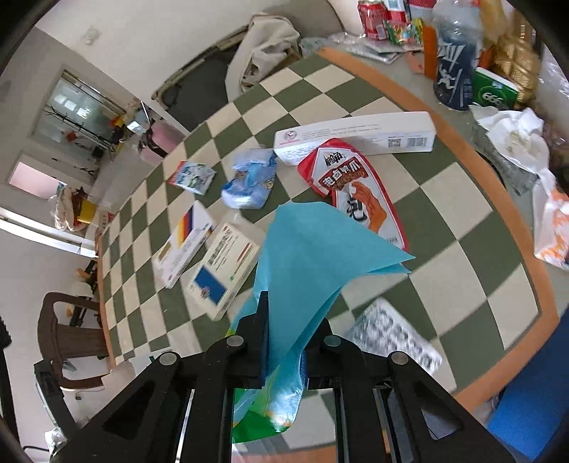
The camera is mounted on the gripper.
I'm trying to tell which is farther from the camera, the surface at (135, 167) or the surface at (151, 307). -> The surface at (135, 167).
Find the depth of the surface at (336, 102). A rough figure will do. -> ~30 cm.
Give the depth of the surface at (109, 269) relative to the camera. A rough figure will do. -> ~47 cm.
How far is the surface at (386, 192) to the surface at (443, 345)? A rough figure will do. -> ~18 cm.
